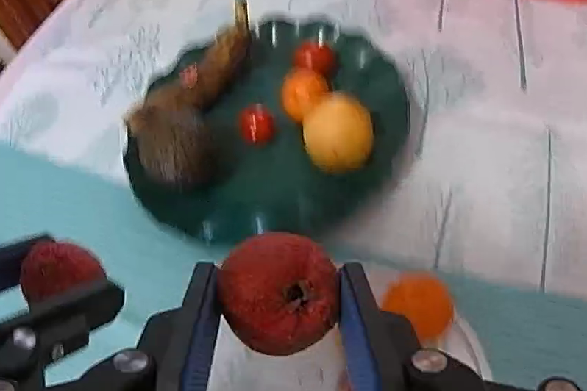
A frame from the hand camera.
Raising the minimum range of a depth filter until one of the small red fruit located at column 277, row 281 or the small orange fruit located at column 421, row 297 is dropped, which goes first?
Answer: the small red fruit
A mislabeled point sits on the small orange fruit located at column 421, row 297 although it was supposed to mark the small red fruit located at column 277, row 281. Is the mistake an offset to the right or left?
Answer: right
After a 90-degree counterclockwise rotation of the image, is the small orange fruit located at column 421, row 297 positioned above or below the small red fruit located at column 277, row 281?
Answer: above
